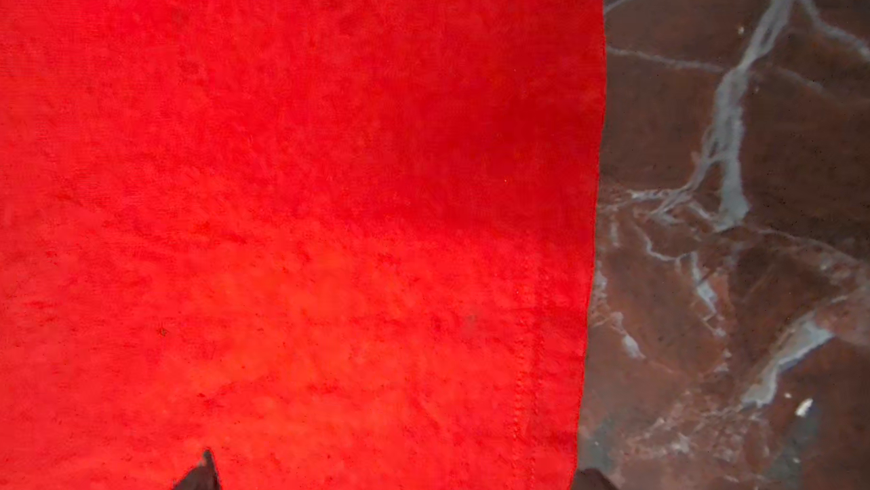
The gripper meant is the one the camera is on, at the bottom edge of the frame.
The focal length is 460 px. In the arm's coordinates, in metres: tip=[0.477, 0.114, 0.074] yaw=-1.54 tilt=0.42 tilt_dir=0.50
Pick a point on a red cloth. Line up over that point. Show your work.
Red cloth: at (176, 182)
Spot straight below the gripper: (420, 370)
Gap right in the image ≈ -0.086 m
Gap up in the image ≈ 0.058 m
Image right, in the arm's axes = (cos(yaw), sin(yaw)) = (cos(-1.54), sin(-1.54)) = (0.031, -1.000)
Image up, in the arm's axes = (-sin(yaw), cos(yaw)) = (1.000, 0.031)
Move = gap right * image right + gap up * image up = -0.086 * (0.031, -1.000) + 0.058 * (1.000, 0.031) = (0.055, 0.088) m
Goal = tip + move = (0.477, 0.114) + (0.055, 0.088) = (0.532, 0.202) m
Length of the move = sqrt(0.055^2 + 0.088^2) = 0.104 m
Lined up before the move (within 0.02 m)? 0.104 >= 0.02, so no
